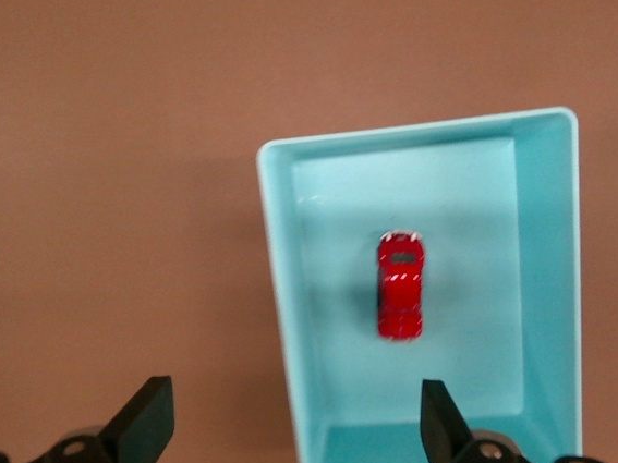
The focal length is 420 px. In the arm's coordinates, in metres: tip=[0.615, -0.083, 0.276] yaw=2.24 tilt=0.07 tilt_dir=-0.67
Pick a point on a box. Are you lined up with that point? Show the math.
Box: pixel (281, 299)
Spot straight below the gripper: (334, 258)
Error right in the picture ≈ -0.039 m
Error up in the picture ≈ -0.016 m
Picture right, in the arm's axes = (cos(yaw), sin(yaw)) = (cos(2.24), sin(2.24)) = (-0.620, 0.784)
Picture up, in the arm's axes = (-sin(yaw), cos(yaw)) = (-0.784, -0.620)
Move = error right × picture right + error up × picture up = -0.039 × (-0.620, 0.784) + (-0.016) × (-0.784, -0.620) = (0.037, -0.021) m
New position = tip + move = (0.615, -0.083) + (0.037, -0.021) = (0.652, -0.104) m
Length of the move = √(0.037² + (-0.021)²) = 0.043 m
Lined up (within 0.02 m)? 0.043 ≥ 0.02, so no
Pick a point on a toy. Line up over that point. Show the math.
Toy: pixel (400, 284)
Spot straight below the gripper: (334, 258)
Error right in the picture ≈ 0.064 m
Error up in the picture ≈ -0.019 m
Picture right, in the arm's axes = (cos(yaw), sin(yaw)) = (cos(2.24), sin(2.24)) = (-0.620, 0.784)
Picture up, in the arm's axes = (-sin(yaw), cos(yaw)) = (-0.784, -0.620)
Move = error right × picture right + error up × picture up = 0.064 × (-0.620, 0.784) + (-0.019) × (-0.784, -0.620) = (-0.025, 0.062) m
New position = tip + move = (0.615, -0.083) + (-0.025, 0.062) = (0.590, -0.021) m
Length of the move = √((-0.025)² + 0.062²) = 0.067 m
Lined up before moving (within 0.02 m)? 0.067 ≥ 0.02, so no
